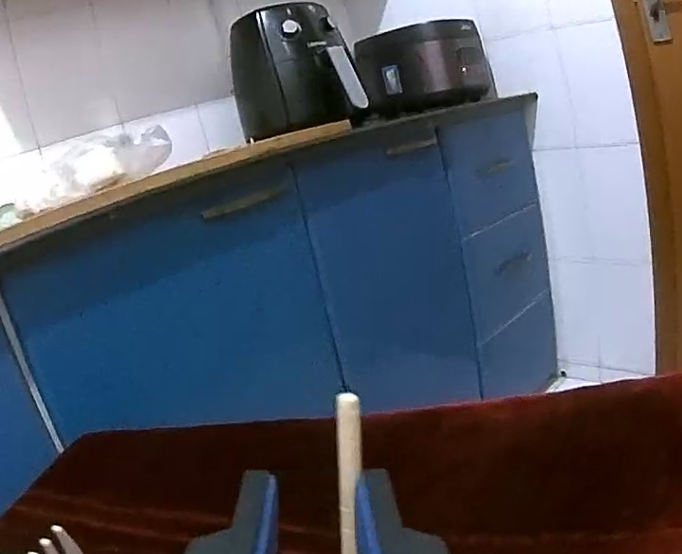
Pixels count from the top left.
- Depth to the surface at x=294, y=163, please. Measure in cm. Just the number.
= 87.6
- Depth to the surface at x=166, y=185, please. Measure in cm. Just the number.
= 70.3
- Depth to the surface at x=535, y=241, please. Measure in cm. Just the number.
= 141.5
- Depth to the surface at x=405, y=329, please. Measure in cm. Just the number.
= 107.5
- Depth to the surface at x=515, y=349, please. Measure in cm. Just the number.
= 137.0
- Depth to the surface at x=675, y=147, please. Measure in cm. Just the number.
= 111.0
